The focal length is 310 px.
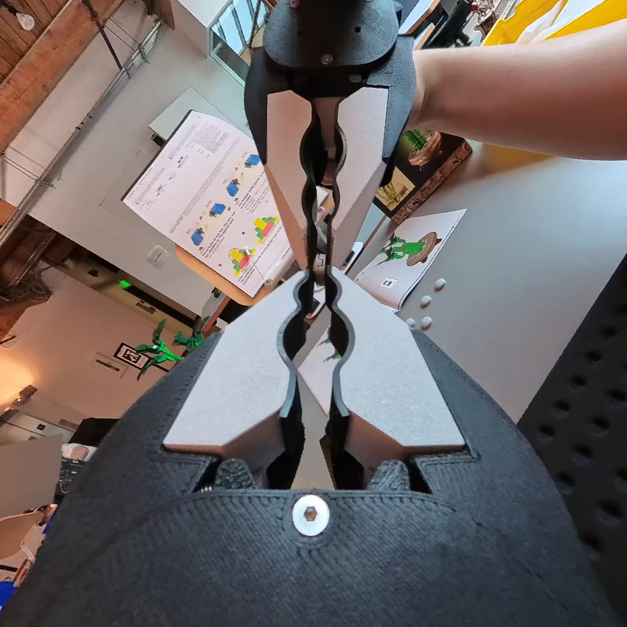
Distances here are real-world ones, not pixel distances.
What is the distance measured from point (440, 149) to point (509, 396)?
0.48 m

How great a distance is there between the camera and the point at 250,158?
66.4 centimetres

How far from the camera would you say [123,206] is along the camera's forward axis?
4182 millimetres

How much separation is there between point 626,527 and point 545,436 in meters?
0.06

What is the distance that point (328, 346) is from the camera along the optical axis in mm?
592

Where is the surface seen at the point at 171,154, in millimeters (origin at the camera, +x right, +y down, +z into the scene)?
(-332, -376, 714)

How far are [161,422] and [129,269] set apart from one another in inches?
198.72

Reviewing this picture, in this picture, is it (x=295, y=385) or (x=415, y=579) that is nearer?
(x=415, y=579)

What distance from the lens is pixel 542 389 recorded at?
0.24 meters

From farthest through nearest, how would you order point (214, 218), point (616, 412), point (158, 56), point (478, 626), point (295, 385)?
point (158, 56) > point (214, 218) > point (616, 412) > point (295, 385) > point (478, 626)

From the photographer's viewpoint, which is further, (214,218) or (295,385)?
(214,218)

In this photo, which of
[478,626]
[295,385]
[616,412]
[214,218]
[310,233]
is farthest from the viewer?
[214,218]

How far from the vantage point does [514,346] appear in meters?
0.30

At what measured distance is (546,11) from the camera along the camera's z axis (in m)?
0.48

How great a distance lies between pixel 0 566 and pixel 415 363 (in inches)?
159.26

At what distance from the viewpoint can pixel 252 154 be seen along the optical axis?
0.66m

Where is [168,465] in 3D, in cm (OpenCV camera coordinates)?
(-2.9, 3.0, 6.3)

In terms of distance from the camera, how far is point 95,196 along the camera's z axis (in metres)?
4.01

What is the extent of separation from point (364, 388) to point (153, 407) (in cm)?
5.0

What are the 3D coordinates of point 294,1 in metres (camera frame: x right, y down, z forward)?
(-0.011, -0.174, 0.164)

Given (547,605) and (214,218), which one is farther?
(214,218)

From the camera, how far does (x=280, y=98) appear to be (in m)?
0.16

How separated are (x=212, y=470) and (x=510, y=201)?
48.8 centimetres
